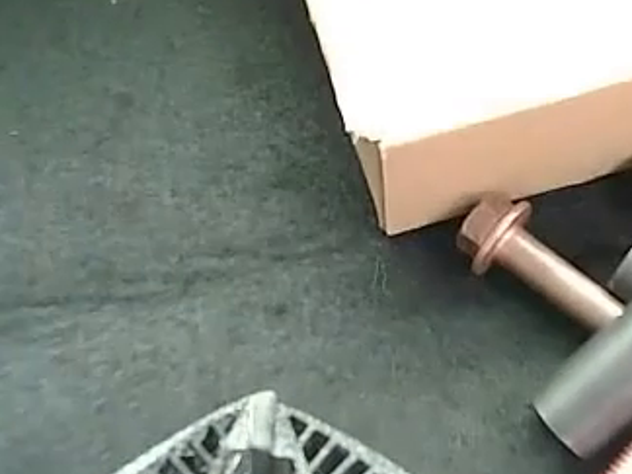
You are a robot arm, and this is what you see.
Relative to the point at (420, 324), how far back does the point at (320, 71) sit? A rough figure will do. Reply in plain English. My estimate is 2 inches.
Q: distance between the sleeves at (615, 373) and the point at (451, 14)? A rough figure will do. Reply in plain English. approx 5 inches
how far between the point at (18, 215) and the point at (420, 324)
A rough figure will do. Reply in plain English. Just about 5 inches.
